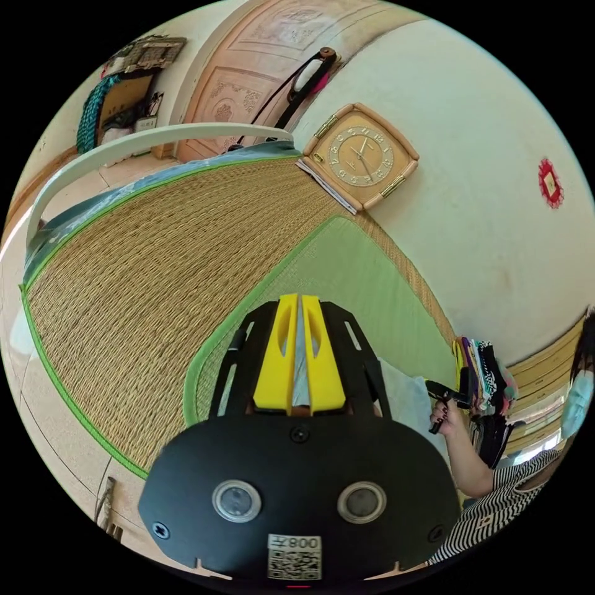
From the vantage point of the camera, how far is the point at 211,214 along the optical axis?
1.046 ft

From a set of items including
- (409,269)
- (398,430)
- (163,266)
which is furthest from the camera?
(409,269)

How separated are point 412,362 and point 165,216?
82.6 cm

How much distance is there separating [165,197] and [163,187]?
0.03 metres

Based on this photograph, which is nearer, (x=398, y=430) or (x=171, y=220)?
(x=398, y=430)

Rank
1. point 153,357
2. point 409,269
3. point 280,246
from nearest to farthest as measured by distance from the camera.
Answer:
point 153,357 → point 280,246 → point 409,269

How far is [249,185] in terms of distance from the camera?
16.65 inches

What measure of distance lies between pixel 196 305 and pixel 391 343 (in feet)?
1.76

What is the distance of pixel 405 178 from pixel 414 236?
0.34 meters

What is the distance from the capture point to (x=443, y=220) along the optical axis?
667 millimetres

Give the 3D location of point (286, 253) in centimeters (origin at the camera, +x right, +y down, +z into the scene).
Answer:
(-3.2, -11.6, 39.4)

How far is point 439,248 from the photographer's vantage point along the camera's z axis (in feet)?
2.55

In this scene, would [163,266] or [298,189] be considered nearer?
[163,266]

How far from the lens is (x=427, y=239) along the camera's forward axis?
30.79 inches

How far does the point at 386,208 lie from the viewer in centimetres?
77.8

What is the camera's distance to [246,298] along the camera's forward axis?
29.4 centimetres

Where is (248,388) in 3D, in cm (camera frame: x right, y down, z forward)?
(-2.1, 3.5, 6.5)

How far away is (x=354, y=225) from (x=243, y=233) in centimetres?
51.9

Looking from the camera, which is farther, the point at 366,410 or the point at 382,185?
the point at 382,185

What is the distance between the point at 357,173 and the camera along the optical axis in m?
0.65

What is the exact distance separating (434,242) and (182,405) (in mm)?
1184

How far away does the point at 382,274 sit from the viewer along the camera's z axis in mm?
633

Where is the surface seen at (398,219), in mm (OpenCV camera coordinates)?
(530, -452, 786)
